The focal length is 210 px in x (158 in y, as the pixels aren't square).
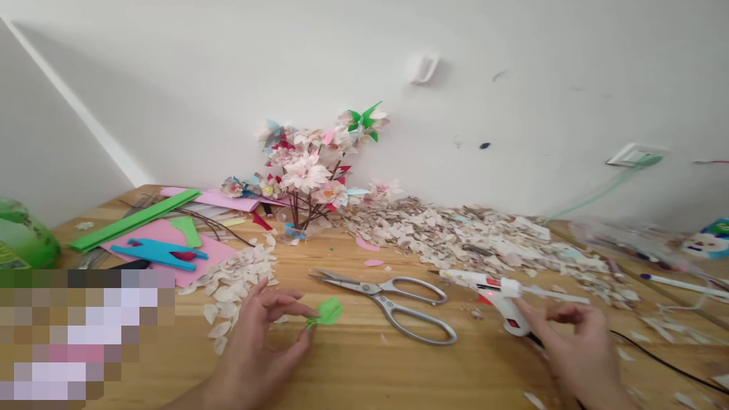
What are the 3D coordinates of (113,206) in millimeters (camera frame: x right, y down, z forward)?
(-569, 8, 367)

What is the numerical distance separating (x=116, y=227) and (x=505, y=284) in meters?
0.664

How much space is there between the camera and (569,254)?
643 millimetres

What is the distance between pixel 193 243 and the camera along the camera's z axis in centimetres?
33.5

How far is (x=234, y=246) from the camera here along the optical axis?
36.5 centimetres

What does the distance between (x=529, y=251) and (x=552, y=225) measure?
289 mm

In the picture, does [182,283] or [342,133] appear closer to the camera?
[182,283]

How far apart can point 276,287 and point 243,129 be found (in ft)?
1.698

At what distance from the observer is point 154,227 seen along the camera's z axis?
0.341 meters

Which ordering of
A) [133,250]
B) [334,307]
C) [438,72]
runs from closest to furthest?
[334,307] < [133,250] < [438,72]

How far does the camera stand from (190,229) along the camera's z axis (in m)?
0.360

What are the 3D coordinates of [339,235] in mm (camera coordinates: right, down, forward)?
(-58, 91, 484)

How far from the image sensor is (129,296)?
264 mm

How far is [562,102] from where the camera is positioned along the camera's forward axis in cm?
57.8

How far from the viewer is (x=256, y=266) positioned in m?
0.341

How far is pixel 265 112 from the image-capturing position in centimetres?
50.2

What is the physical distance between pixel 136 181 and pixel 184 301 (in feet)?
1.609

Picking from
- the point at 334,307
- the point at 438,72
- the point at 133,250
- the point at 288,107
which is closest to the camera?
the point at 334,307

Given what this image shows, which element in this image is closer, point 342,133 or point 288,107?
point 342,133

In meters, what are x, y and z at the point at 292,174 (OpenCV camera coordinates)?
(-0.131, -0.073, 0.365)

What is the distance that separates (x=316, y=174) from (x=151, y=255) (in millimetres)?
328

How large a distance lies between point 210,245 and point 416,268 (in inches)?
15.67
